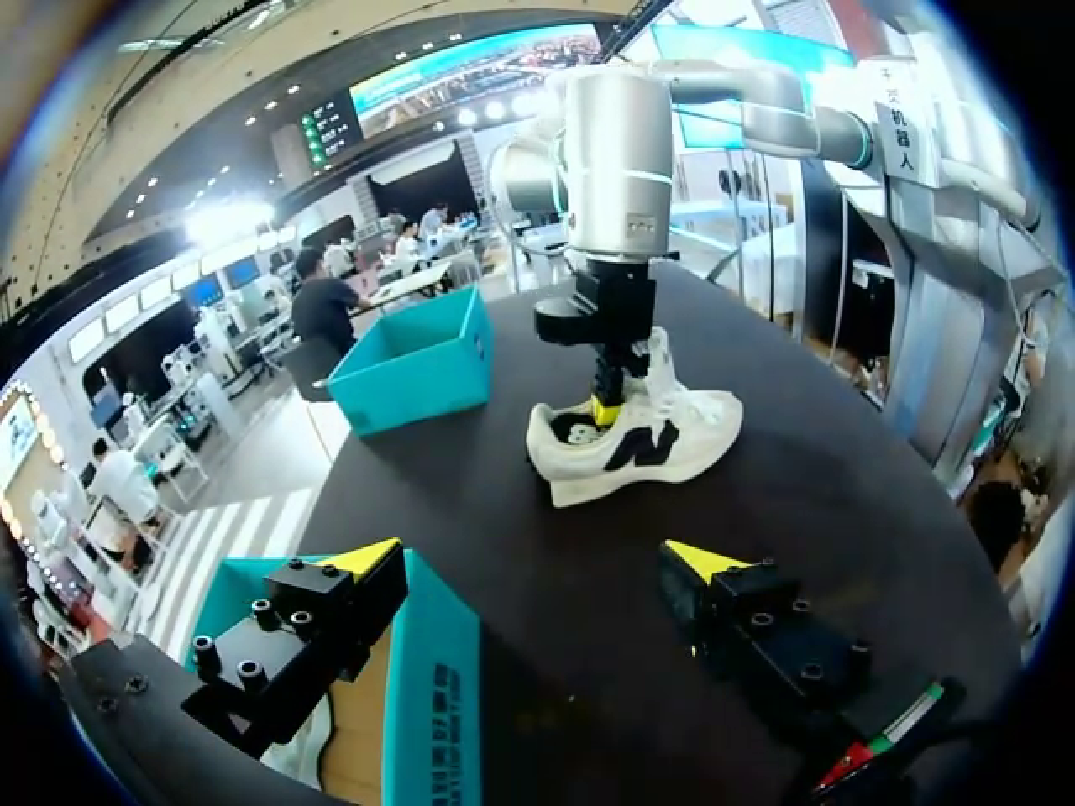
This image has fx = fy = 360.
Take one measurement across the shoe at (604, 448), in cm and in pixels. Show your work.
Real size ≈ 21.1 cm
Edge pixels: (550, 484), (695, 389)
Size in pixels = √((695 - 550)² + (484 - 389)²) = 173 px
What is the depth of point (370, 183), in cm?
550.4
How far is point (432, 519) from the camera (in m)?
0.462
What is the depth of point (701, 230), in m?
3.953
